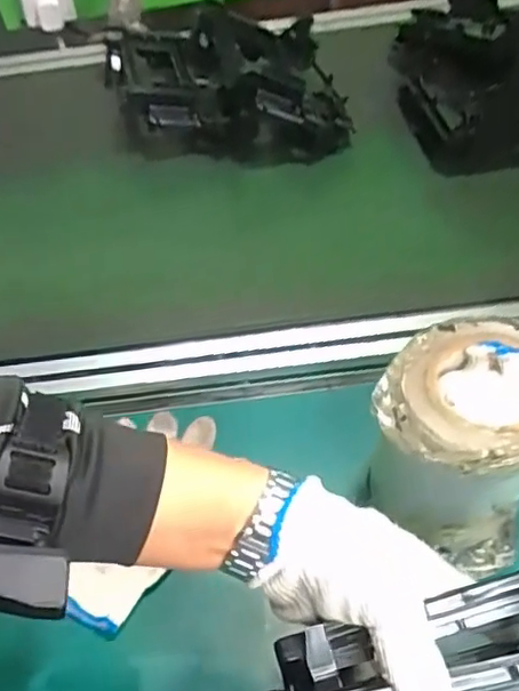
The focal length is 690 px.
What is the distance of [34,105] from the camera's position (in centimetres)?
110.1

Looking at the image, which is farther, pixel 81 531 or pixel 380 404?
pixel 380 404

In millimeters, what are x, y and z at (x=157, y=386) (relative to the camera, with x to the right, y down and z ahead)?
(-99, 41, 663)

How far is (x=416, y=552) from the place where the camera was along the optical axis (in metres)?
0.38

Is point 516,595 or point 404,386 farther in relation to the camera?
point 404,386

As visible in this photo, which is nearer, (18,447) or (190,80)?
(18,447)

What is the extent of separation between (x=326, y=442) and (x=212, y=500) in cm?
35.8

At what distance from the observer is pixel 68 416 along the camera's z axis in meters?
0.34

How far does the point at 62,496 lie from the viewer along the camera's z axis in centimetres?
31.9

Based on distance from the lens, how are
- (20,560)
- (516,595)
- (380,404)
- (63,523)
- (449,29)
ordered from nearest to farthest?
(20,560), (63,523), (516,595), (380,404), (449,29)

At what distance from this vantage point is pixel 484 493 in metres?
0.52

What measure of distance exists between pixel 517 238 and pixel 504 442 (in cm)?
48.6

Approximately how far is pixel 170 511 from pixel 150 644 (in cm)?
25.4

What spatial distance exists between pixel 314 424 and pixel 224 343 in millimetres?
121

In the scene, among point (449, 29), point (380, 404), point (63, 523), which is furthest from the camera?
point (449, 29)

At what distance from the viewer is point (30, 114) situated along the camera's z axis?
1.12 meters

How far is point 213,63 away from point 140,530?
67.6 cm

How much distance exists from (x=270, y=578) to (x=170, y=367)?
1.156ft

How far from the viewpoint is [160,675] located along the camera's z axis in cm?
51.7

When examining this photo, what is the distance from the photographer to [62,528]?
1.113ft

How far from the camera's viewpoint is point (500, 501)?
20.90 inches

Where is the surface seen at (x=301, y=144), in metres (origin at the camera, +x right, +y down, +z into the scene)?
(0.043, -0.223, 0.863)

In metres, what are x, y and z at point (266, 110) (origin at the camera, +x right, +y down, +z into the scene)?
(0.003, -0.244, 0.804)
